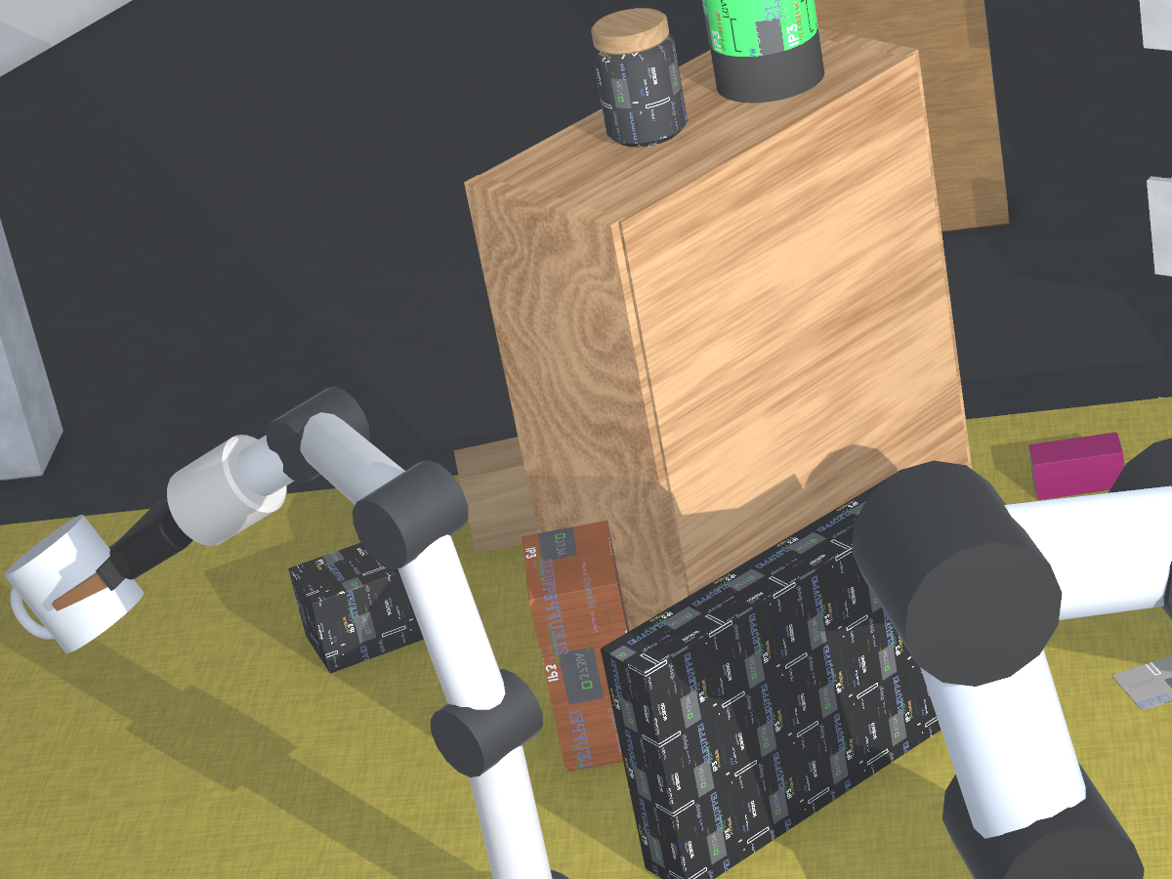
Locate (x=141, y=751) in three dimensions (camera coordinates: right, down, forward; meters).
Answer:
(-0.370, 0.260, 2.487)

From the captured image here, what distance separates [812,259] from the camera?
238.8 centimetres

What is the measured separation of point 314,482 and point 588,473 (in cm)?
197.3

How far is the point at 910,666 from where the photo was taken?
89.28 inches

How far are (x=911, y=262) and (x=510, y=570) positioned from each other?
456mm

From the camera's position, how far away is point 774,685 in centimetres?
217.9

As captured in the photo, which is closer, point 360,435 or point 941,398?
point 360,435

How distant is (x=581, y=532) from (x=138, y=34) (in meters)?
3.985

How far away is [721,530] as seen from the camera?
2396 mm

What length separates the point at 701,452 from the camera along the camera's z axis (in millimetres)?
2356

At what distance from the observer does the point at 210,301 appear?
16.202ft

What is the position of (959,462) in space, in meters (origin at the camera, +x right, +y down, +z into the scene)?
(0.323, 0.020, 2.588)

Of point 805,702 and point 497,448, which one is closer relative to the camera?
point 805,702

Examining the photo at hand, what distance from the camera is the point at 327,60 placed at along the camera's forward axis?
19.049 ft

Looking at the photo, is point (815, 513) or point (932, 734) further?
point (815, 513)

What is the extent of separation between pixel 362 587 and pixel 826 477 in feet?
1.315

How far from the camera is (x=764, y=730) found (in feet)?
7.173
